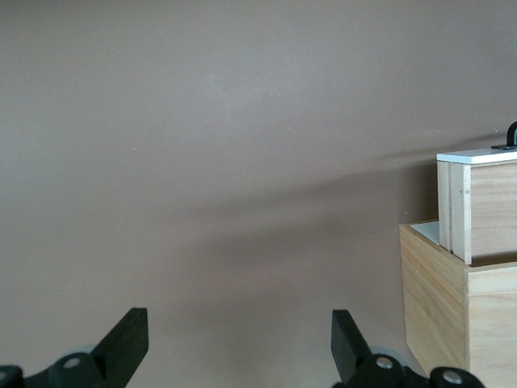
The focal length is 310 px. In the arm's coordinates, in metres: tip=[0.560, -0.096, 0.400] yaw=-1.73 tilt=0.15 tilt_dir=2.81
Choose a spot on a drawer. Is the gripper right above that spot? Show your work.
Drawer: at (485, 207)
Where the gripper would land: (261, 178)
Offset right in the image ~ 0.306 m
Offset up in the image ~ -0.017 m
Image right, in the arm's axes = (cos(yaw), sin(yaw)) = (cos(-1.73), sin(-1.73)) = (-0.159, -0.987)
Image up, in the arm's axes = (-sin(yaw), cos(yaw)) = (0.987, -0.159)
Move = offset right * image right + offset up * image up = 0.306 * (-0.159, -0.987) + (-0.017) * (0.987, -0.159) = (-0.065, -0.299) m
Target = tip + move = (0.560, -0.096) + (-0.065, -0.299) = (0.495, -0.395) m
Distance to move = sqrt((-0.065)**2 + (-0.299)**2) = 0.306 m
Lined up (within 0.02 m)? 0.306 >= 0.02, so no
